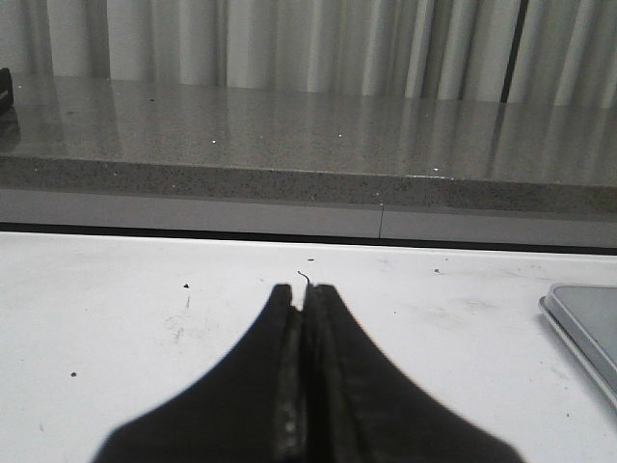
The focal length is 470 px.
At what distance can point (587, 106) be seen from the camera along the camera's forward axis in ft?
3.838

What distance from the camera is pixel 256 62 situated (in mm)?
1110

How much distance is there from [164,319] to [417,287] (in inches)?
10.28

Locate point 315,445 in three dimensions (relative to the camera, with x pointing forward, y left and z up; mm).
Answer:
(78, -1, -39)

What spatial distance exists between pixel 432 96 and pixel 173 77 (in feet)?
2.069

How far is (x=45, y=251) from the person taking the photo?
1.766ft

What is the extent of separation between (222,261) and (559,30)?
1.023 meters

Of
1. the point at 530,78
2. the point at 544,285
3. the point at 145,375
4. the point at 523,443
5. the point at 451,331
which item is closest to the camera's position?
the point at 523,443

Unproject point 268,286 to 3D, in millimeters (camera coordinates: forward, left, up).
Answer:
(495, 43, -81)

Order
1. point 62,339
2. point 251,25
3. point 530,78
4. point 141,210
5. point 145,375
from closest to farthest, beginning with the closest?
point 145,375 < point 62,339 < point 141,210 < point 251,25 < point 530,78

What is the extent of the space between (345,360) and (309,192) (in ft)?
1.614

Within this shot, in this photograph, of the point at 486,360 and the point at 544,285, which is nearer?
the point at 486,360

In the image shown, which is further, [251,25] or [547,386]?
[251,25]

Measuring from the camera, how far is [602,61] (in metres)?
1.147

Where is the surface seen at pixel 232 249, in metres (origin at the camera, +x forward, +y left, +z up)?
(0.571, 0.092, -0.047)

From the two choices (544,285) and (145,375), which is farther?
(544,285)

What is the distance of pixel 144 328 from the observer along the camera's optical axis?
1.373 feet

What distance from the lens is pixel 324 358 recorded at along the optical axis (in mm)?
88

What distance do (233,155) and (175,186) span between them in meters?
0.084

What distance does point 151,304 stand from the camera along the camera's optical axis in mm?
454

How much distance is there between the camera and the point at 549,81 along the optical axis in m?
1.164

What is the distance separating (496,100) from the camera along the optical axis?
1.162 meters

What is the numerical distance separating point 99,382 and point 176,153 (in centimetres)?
31.4
